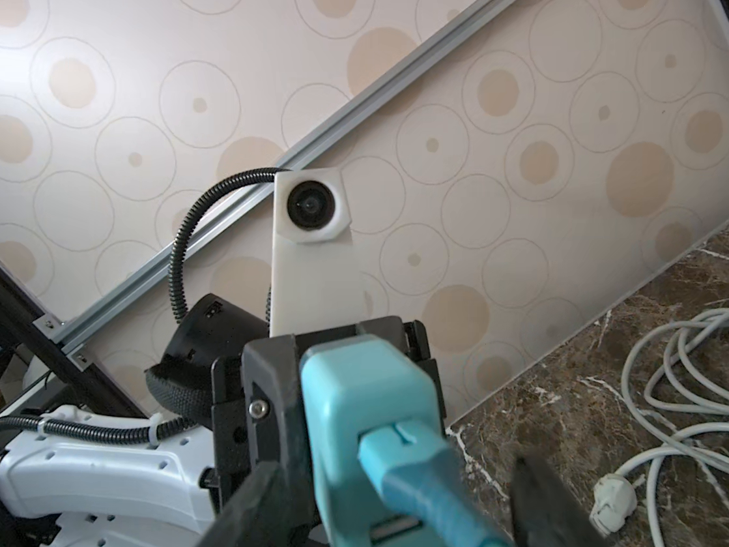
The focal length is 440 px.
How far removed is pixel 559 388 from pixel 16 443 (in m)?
0.550

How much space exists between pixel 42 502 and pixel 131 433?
0.068 m

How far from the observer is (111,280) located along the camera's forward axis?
2.162 ft

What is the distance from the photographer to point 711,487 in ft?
1.201

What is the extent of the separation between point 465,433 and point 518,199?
1.043ft

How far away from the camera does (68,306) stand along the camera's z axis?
2.202 feet

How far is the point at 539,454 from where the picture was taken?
51.2cm

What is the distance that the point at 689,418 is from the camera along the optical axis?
16.50 inches

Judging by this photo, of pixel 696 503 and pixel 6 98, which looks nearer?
pixel 696 503

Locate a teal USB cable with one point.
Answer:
(412, 472)

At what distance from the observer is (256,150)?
601 mm

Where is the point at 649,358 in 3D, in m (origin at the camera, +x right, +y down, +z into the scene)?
(0.335, 0.092, 0.499)

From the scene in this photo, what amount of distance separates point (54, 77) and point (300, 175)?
0.552 m

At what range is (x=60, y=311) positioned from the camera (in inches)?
26.53

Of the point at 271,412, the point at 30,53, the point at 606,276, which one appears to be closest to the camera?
the point at 271,412

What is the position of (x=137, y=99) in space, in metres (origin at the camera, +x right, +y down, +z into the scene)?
(-0.294, -0.215, 0.582)

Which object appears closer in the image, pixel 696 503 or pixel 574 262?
pixel 696 503

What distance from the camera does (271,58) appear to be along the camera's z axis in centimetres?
56.4
